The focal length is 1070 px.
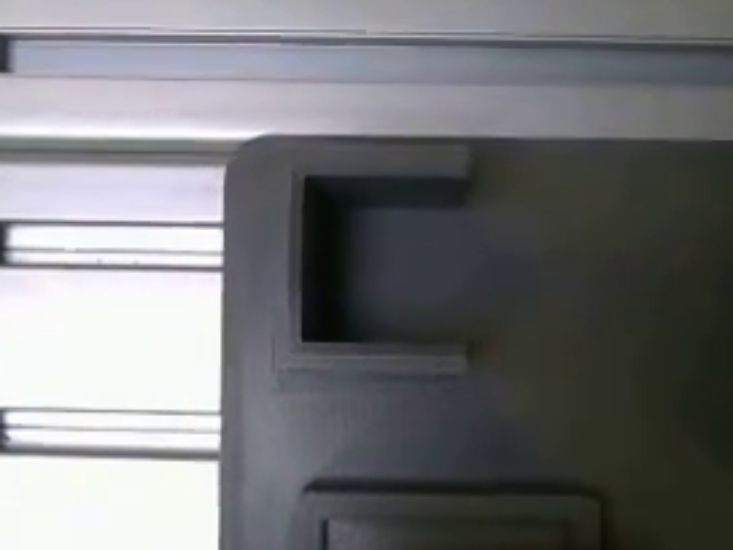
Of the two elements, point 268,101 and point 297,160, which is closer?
point 297,160

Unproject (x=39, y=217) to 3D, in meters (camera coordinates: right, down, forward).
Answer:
(-0.069, -0.012, 0.227)

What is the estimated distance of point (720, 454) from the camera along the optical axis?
0.699 feet

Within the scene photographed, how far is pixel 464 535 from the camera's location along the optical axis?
202 mm

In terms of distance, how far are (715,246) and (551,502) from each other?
0.06m

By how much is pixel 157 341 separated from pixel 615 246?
0.317 ft

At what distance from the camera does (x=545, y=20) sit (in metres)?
0.23

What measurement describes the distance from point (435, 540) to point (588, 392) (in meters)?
0.04

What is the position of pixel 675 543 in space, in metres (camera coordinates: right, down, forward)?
(0.063, 0.055, 0.212)

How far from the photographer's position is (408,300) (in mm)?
217

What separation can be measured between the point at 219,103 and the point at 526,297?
0.08m

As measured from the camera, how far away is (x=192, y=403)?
0.22 meters

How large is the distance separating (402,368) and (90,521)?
86mm

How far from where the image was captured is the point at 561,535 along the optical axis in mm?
201

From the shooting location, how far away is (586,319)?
21.6cm

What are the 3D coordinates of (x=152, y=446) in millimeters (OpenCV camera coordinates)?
(-45, 36, 223)

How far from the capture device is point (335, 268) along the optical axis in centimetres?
21.6

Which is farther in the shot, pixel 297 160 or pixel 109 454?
pixel 109 454

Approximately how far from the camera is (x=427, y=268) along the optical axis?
0.22m

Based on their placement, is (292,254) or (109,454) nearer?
(292,254)

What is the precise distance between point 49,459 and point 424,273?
8.8 centimetres
